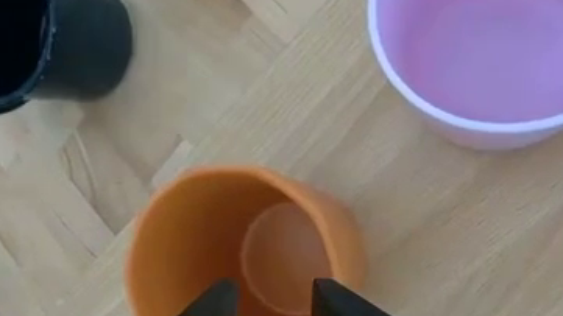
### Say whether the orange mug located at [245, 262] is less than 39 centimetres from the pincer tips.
yes

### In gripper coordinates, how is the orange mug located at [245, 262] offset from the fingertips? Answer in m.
left by 0.005 metres; down by 0.065 metres; forward by 0.149 metres

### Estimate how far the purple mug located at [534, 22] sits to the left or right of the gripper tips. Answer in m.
right by 0.119 metres

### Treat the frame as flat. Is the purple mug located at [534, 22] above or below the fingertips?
above

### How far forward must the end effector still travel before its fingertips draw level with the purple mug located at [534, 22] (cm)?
13.6 centimetres

